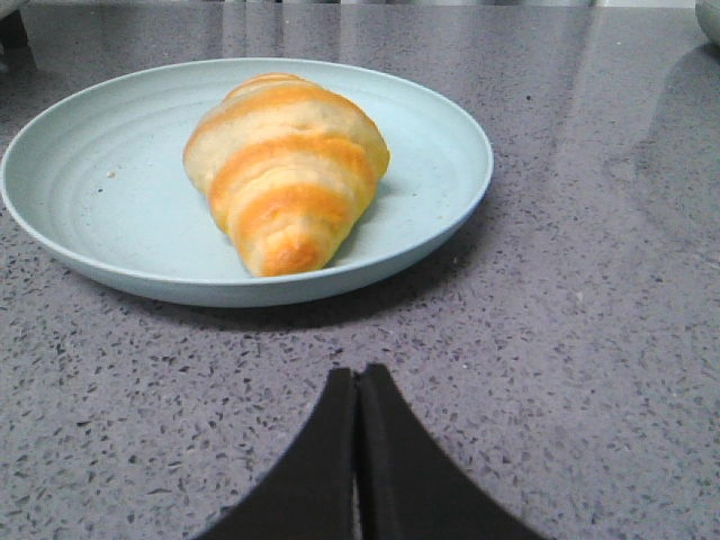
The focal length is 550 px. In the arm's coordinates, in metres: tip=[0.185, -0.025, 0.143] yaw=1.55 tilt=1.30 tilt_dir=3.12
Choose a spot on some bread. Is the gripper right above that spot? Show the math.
Bread: at (284, 171)
Going straight down, the gripper lands at: (368, 510)
Error right in the picture: about -0.031 m
Error up in the picture: about 0.122 m
Picture right, in the arm's axes = (cos(yaw), sin(yaw)) = (cos(1.55), sin(1.55)) = (0.021, 1.000)
Picture up, in the arm's axes = (-sin(yaw), cos(yaw)) = (-1.000, 0.021)
Move = error right * picture right + error up * picture up = -0.031 * (0.021, 1.000) + 0.122 * (-1.000, 0.021) = (-0.123, -0.028) m
Goal = tip + move = (0.185, -0.025) + (-0.123, -0.028) = (0.062, -0.053) m
Distance to move = sqrt((-0.123)^2 + (-0.028)^2) = 0.126 m
Lined up (within 0.02 m)? 0.126 >= 0.02, so no
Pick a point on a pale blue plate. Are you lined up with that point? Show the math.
Pale blue plate: at (102, 215)
Going straight down, the gripper lands at: (368, 510)
Error right in the picture: about -0.109 m
Error up in the picture: about 0.126 m
Picture right, in the arm's axes = (cos(yaw), sin(yaw)) = (cos(1.55), sin(1.55)) = (0.021, 1.000)
Picture up, in the arm's axes = (-sin(yaw), cos(yaw)) = (-1.000, 0.021)
Move = error right * picture right + error up * picture up = -0.109 * (0.021, 1.000) + 0.126 * (-1.000, 0.021) = (-0.128, -0.106) m
Goal = tip + move = (0.185, -0.025) + (-0.128, -0.106) = (0.057, -0.131) m
Distance to move = sqrt((-0.128)^2 + (-0.106)^2) = 0.166 m
Lined up (within 0.02 m)? 0.166 >= 0.02, so no
